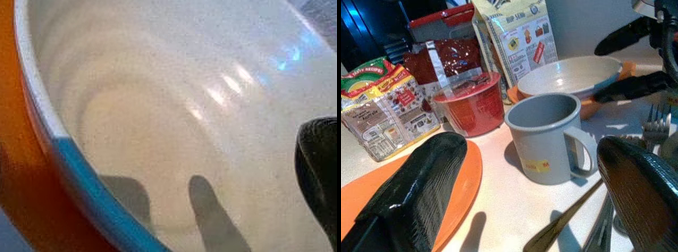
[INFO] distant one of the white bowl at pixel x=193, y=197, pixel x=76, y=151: white bowl at pixel x=193, y=197
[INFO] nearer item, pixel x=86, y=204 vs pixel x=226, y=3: pixel x=86, y=204
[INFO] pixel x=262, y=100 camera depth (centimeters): 19.8
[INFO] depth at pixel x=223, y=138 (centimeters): 19.3
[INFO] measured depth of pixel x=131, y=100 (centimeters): 18.3
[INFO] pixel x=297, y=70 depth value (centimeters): 19.9
